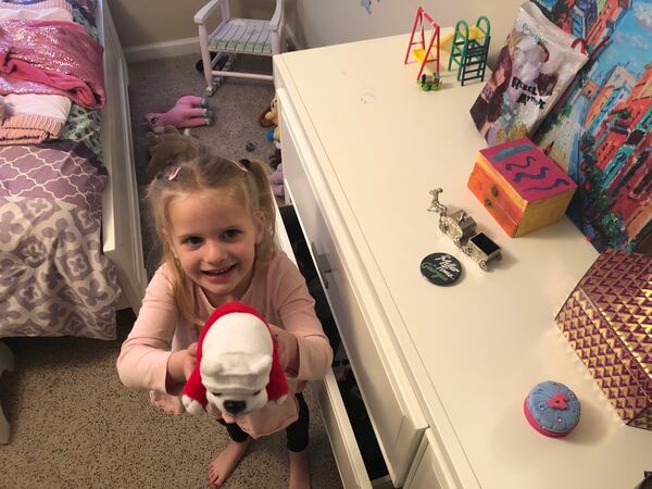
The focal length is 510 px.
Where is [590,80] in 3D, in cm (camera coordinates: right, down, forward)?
(38, -23, 72)

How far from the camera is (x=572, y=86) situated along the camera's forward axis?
0.75 meters

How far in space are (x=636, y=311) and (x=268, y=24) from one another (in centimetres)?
213

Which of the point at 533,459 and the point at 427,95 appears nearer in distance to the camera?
the point at 533,459

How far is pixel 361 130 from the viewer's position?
90 cm

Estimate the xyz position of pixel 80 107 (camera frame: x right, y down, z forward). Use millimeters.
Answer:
(-684, -384, 1413)

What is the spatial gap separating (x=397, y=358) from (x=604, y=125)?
1.41 ft

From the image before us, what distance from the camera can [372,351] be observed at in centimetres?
75

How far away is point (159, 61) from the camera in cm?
253

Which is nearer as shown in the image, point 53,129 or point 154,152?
point 53,129

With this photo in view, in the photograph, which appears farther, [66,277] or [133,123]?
[133,123]

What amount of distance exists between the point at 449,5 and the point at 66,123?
3.31ft

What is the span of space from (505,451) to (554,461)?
49 mm

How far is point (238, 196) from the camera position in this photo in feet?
2.63

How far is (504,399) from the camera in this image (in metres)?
0.58

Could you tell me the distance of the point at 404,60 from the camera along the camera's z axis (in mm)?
1040

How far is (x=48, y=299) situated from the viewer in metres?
1.22

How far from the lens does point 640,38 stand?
0.64 m

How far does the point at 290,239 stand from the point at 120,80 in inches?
50.7

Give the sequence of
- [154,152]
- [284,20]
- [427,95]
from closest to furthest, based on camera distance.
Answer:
1. [427,95]
2. [154,152]
3. [284,20]

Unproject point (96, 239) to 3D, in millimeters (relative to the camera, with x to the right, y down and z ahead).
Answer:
(-545, -12, 1201)

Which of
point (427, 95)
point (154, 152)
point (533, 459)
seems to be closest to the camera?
point (533, 459)

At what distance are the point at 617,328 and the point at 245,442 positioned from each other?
0.94 metres
